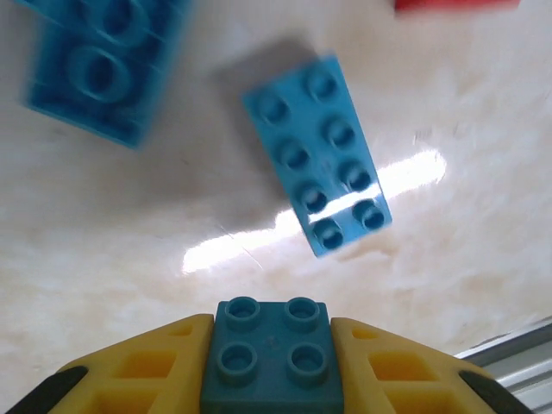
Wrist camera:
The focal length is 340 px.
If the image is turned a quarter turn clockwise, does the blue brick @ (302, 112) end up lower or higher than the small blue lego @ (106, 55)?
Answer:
lower
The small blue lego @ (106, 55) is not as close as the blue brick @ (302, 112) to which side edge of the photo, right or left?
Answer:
right
